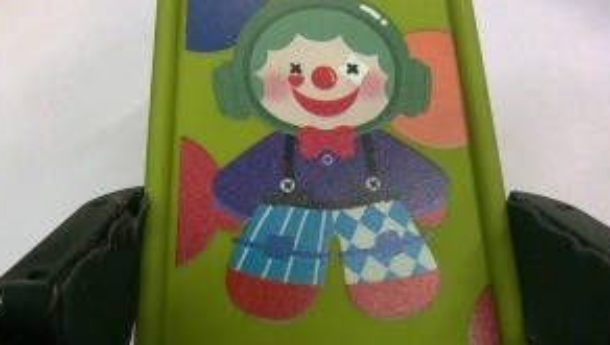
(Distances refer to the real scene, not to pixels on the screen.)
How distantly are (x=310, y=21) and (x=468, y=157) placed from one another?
0.045 metres

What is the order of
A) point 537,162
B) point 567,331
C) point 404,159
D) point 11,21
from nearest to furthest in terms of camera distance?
point 567,331 < point 404,159 < point 537,162 < point 11,21

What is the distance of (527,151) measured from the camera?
20.6cm

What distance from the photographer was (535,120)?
214 millimetres

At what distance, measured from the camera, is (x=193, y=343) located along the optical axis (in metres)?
0.077

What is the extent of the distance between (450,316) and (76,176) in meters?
0.198

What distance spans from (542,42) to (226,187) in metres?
0.212

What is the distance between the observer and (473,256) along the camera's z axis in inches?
3.39

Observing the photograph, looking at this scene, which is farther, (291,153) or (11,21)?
(11,21)

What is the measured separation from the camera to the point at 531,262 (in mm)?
81

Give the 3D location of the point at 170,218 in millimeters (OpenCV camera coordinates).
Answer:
(-25, 9, 84)

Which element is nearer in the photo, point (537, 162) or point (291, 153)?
point (291, 153)

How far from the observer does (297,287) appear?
0.081 m

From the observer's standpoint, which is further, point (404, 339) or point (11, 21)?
point (11, 21)

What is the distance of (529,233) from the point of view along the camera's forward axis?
82mm

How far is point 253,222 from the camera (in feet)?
0.278

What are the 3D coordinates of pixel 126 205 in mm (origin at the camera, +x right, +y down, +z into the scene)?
(-32, 6, 80)

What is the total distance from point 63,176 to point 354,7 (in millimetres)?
179

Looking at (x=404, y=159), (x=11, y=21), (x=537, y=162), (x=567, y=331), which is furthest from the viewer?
(x=11, y=21)

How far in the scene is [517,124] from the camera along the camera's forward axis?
0.213 m

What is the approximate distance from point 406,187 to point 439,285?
0.77 inches

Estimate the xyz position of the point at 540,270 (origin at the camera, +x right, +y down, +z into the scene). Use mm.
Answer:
(40, 17, 79)

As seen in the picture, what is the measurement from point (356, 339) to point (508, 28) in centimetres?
21.7
